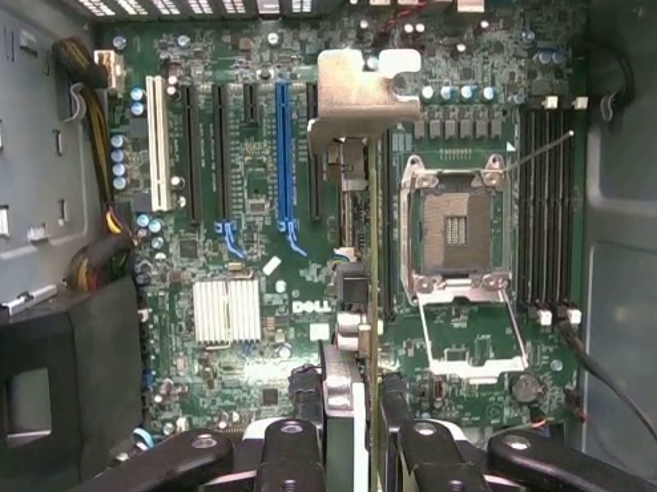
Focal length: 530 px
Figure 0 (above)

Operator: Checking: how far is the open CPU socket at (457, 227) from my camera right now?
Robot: Estimated at 359mm.
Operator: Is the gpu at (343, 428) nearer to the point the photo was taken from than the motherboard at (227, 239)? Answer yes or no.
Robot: yes
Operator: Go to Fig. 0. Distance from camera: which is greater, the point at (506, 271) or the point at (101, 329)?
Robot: The point at (506, 271), by depth.
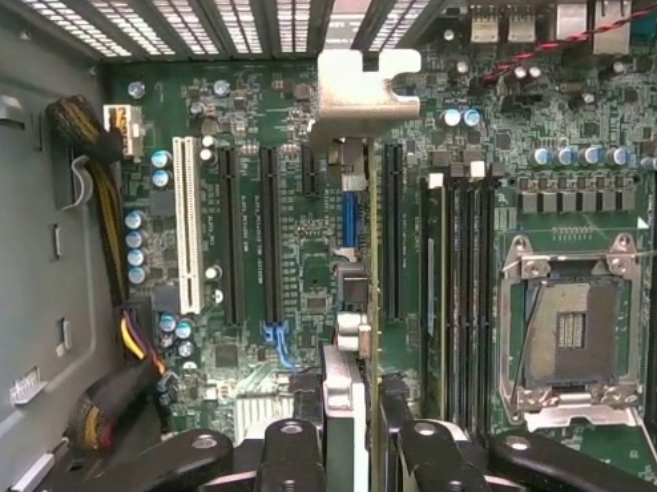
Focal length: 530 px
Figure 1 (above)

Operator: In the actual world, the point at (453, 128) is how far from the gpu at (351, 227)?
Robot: I get 72mm.
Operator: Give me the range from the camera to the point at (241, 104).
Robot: 256mm from the camera.
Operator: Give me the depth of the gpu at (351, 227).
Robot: Close to 261mm.
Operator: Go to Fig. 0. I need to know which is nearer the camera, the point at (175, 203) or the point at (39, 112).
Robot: It's the point at (39, 112).
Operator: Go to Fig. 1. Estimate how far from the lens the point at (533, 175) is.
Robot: Its depth is about 269mm.
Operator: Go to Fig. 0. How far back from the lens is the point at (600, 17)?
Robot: Around 336mm.
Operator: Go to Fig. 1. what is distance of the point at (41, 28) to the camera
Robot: Around 185mm.
